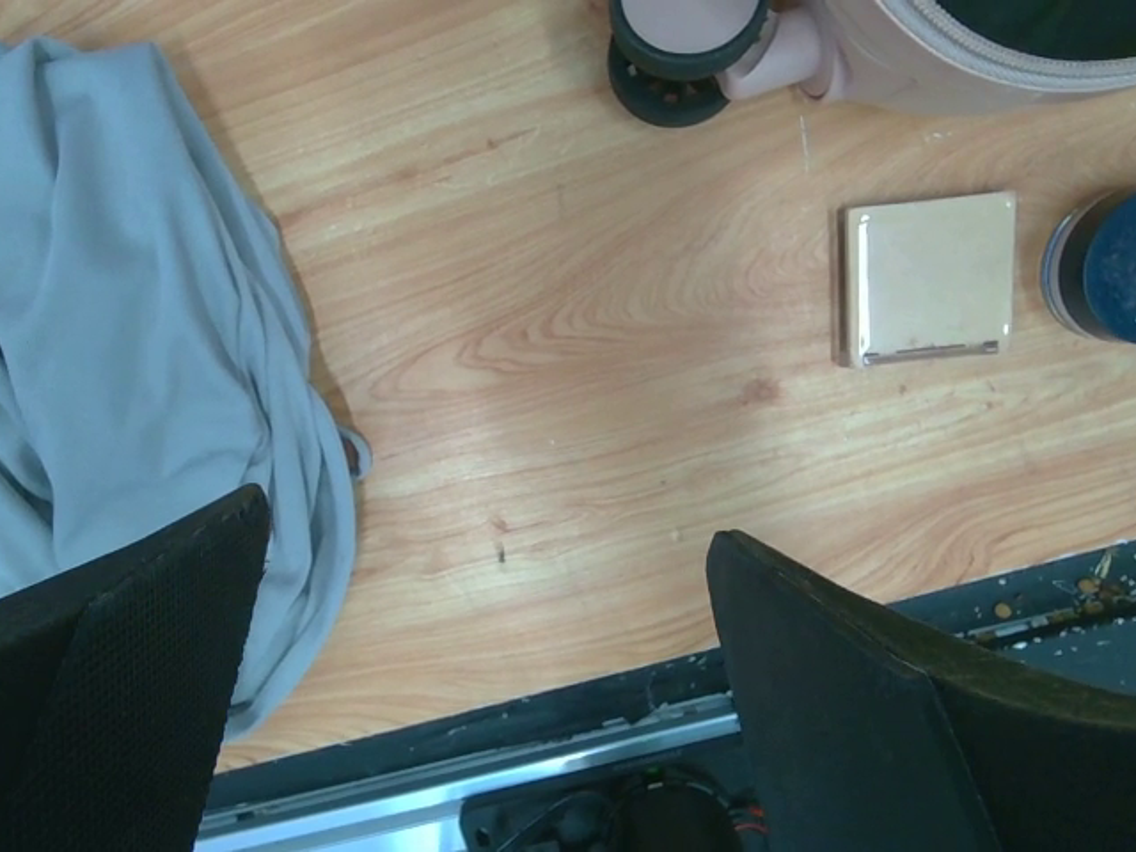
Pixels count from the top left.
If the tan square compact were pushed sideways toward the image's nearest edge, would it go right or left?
Right.
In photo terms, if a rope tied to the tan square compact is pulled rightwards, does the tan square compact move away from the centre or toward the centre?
Away from the centre.
